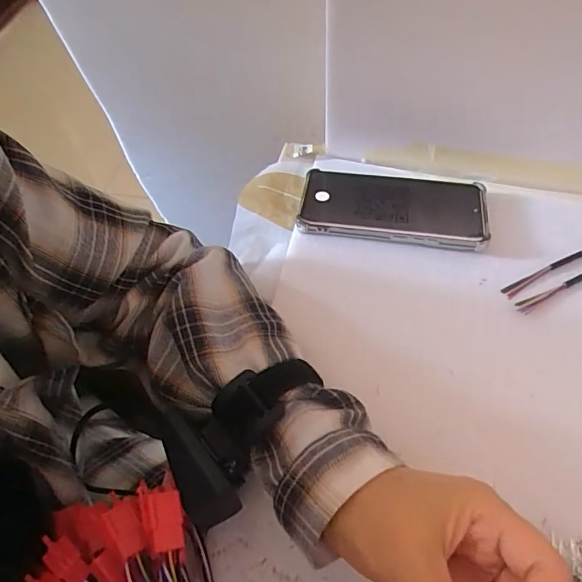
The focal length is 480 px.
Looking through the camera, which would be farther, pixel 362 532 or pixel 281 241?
pixel 281 241

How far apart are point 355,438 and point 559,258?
0.27 meters

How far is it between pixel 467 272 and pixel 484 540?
23.3 cm

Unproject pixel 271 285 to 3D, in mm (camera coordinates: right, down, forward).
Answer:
(-16, -5, 394)

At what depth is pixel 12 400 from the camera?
0.28 metres

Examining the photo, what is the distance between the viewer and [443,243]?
40.8cm

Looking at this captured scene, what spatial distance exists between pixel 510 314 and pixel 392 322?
0.302ft

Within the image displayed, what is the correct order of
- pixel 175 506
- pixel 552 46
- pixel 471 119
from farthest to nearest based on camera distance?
pixel 471 119 → pixel 552 46 → pixel 175 506

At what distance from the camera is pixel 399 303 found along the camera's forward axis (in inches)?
15.10

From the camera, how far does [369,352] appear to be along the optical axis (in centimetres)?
36.1

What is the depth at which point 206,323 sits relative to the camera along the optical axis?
30.1 centimetres

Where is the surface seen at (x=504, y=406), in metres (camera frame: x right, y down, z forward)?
(0.149, 0.081, 0.337)

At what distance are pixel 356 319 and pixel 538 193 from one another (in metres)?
0.22

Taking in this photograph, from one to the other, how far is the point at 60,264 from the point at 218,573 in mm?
210

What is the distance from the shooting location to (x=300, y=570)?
286 mm

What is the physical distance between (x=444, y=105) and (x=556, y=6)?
0.421 feet

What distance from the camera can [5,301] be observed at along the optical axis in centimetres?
28.2

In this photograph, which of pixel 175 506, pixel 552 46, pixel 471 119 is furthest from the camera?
pixel 471 119

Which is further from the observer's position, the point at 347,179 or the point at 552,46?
the point at 347,179

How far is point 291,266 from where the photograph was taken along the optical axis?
0.41 metres

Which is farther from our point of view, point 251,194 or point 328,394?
point 251,194

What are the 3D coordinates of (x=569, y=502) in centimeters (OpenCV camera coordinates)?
(17.4, 13.2, 30.2)

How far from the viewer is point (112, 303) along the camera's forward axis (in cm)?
33.6
